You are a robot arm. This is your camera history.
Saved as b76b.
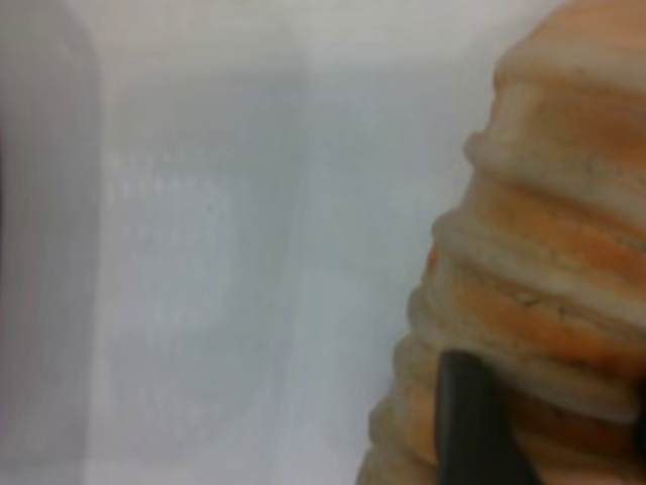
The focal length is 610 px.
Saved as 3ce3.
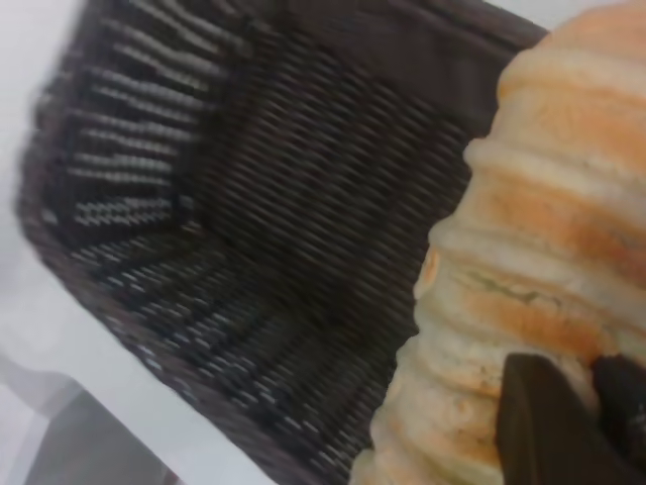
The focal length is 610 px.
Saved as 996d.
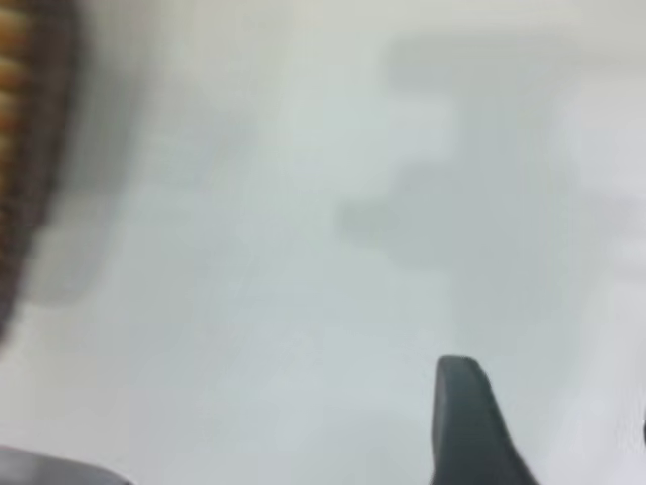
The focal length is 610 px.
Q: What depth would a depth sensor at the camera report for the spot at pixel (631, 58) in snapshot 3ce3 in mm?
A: 123 millimeters.
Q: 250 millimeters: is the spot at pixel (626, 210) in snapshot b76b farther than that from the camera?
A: Nope.
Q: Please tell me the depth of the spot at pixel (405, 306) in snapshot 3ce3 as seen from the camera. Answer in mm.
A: 334 millimeters.
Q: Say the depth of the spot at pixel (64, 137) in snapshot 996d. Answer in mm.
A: 337 millimeters.
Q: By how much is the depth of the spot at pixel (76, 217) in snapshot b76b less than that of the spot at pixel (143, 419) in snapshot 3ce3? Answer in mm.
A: 213 millimeters.
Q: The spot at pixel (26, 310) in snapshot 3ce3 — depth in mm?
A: 468 millimeters.
